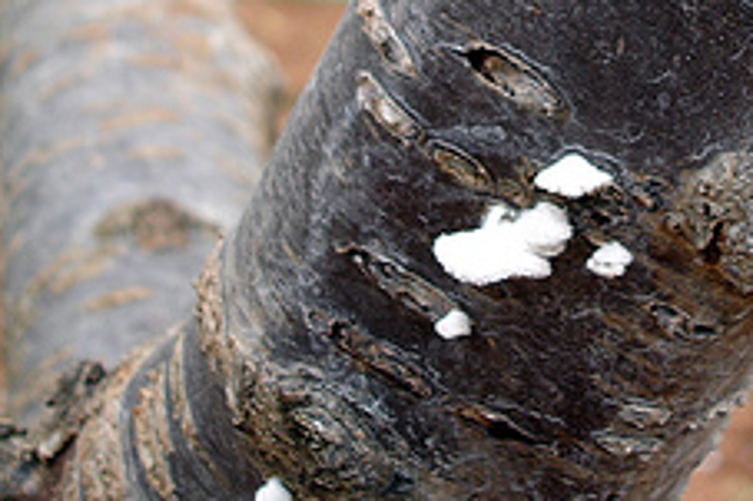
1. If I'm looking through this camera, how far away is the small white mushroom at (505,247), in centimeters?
44.9cm
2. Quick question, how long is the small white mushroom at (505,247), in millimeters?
27mm
